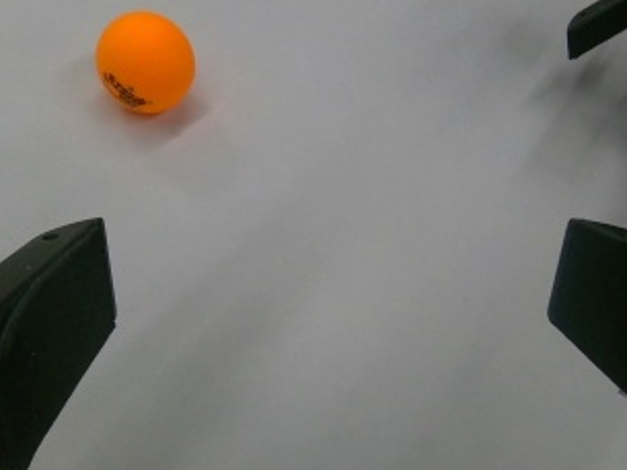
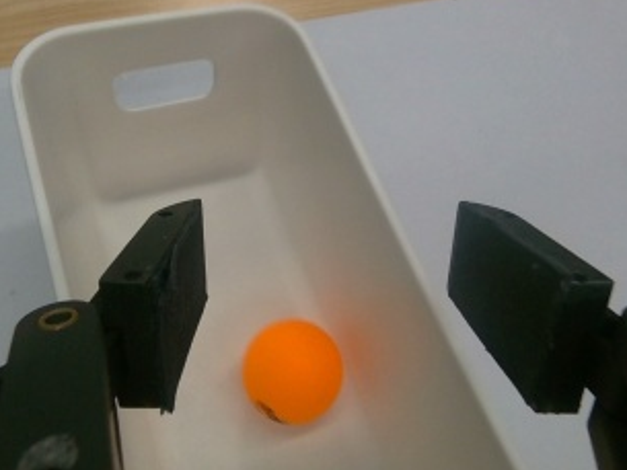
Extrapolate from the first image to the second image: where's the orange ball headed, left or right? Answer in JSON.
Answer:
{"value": "right"}
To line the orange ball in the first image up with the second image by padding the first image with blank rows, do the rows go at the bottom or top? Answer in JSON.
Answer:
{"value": "top"}
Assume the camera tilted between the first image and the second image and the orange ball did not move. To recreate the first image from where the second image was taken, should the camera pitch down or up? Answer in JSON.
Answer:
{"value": "down"}
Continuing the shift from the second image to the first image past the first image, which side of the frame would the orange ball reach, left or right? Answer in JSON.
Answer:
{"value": "left"}
